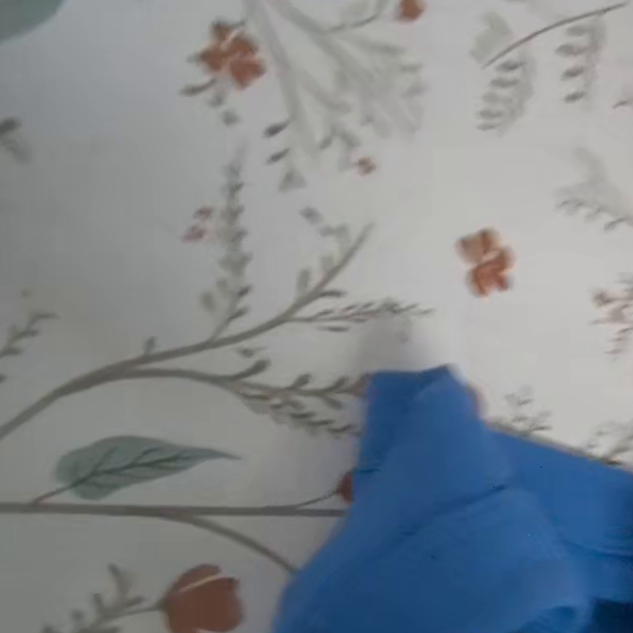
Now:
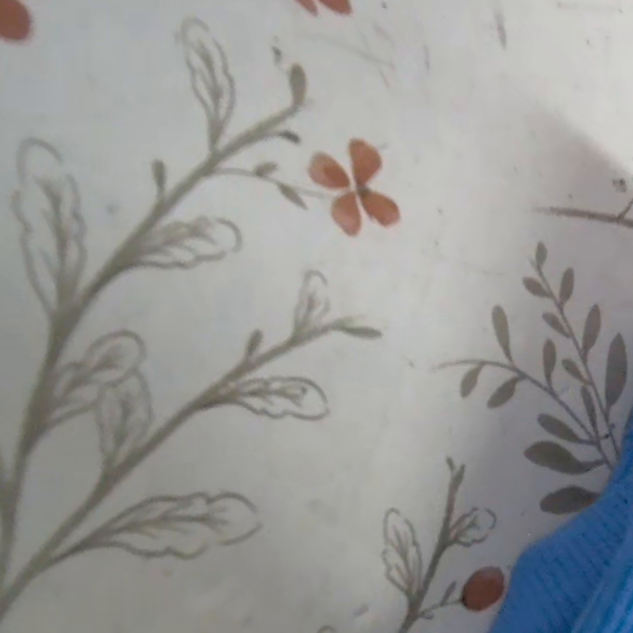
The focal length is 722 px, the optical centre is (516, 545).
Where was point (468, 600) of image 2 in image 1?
out of view
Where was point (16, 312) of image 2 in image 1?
out of view
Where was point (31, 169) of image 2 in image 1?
out of view
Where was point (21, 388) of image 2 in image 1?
out of view
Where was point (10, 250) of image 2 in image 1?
out of view
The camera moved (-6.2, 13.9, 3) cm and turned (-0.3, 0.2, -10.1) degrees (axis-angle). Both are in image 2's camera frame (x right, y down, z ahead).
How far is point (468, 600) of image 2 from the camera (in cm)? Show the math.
Same point in image 1: out of view, so can't triangulate
Depth ≈ 10.7 cm
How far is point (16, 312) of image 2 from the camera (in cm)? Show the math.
Same point in image 1: out of view, so can't triangulate
Depth ≈ 7.8 cm
